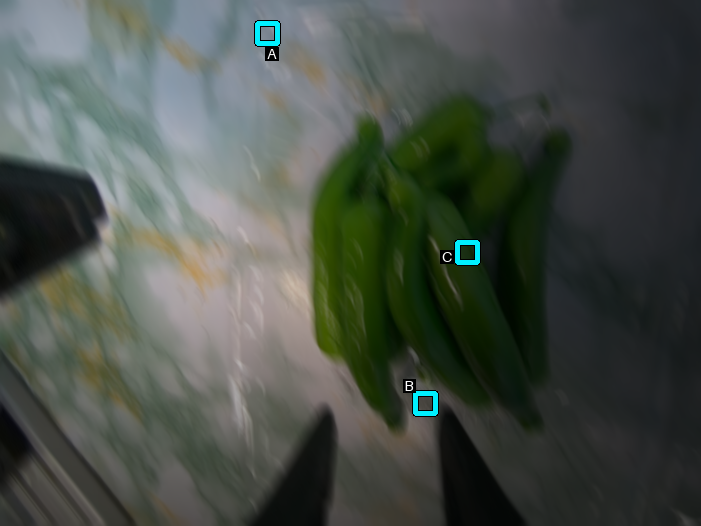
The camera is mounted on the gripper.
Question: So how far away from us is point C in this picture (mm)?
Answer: 95 mm

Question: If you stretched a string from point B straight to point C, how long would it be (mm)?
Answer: 90 mm

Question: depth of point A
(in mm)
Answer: 149 mm

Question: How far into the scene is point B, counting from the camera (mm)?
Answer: 151 mm

